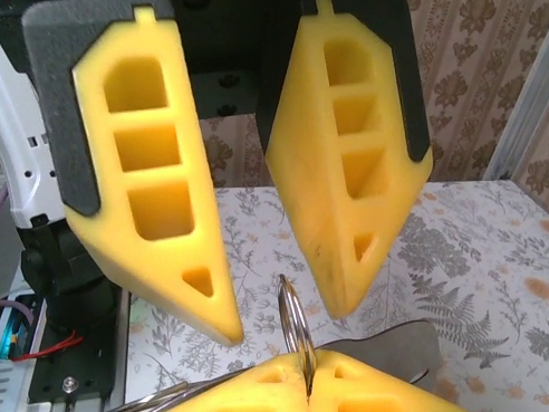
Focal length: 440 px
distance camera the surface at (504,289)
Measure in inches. 23.0 in
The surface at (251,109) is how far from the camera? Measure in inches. 5.8 in
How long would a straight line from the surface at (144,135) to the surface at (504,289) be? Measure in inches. 24.5 in
